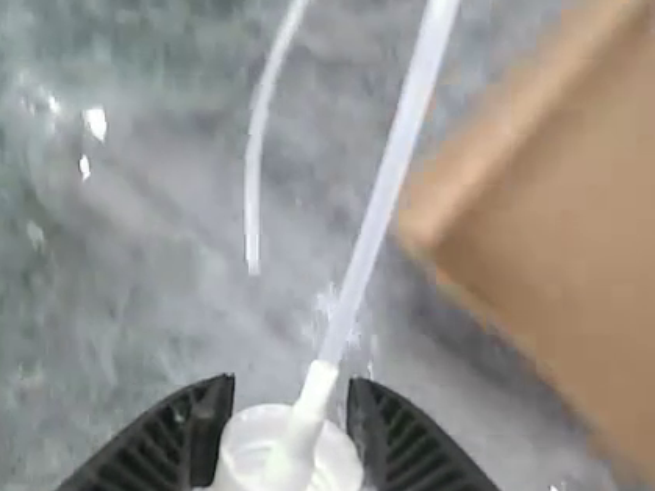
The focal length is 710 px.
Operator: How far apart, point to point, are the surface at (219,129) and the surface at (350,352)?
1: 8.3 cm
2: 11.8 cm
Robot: 1: 8.3 cm
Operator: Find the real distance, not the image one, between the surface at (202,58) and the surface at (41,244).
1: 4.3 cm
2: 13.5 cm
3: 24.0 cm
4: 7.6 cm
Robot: 4: 7.6 cm
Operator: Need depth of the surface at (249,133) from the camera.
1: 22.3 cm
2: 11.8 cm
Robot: 1: 22.3 cm
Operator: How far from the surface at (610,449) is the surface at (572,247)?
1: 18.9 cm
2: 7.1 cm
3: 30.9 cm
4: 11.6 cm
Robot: 2: 7.1 cm
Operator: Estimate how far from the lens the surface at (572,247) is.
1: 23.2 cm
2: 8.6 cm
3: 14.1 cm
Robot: 1: 23.2 cm
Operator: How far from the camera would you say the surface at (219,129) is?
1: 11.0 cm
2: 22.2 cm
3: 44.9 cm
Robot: 2: 22.2 cm
